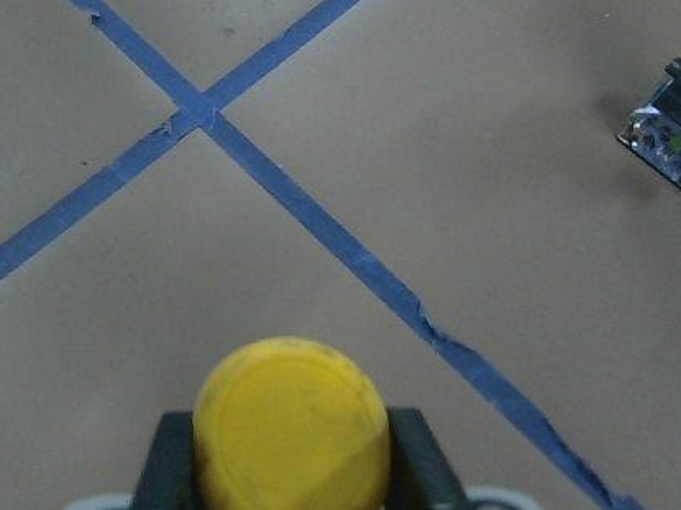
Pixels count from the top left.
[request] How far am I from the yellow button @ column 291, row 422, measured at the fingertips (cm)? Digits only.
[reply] 2.5
